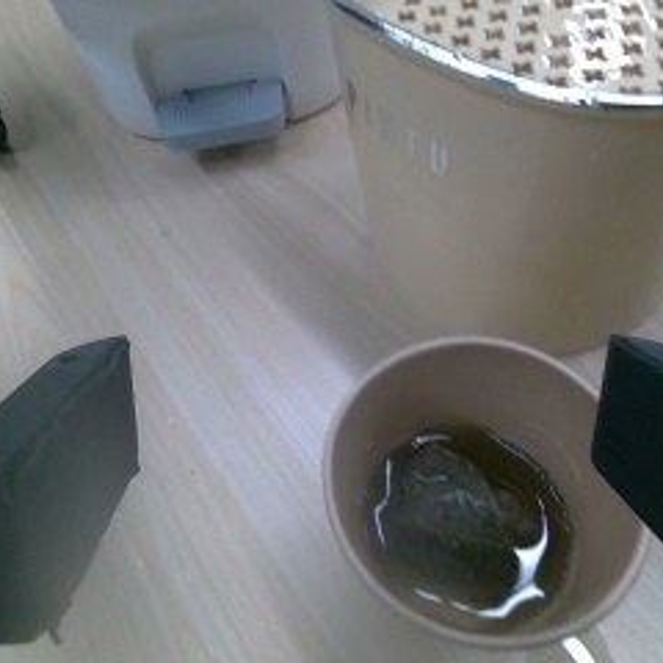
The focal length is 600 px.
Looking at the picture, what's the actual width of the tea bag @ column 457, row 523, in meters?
0.04 m
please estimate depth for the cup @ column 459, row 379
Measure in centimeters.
17 cm
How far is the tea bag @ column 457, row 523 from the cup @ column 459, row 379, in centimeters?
4 cm
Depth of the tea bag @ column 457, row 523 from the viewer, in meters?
0.17 m
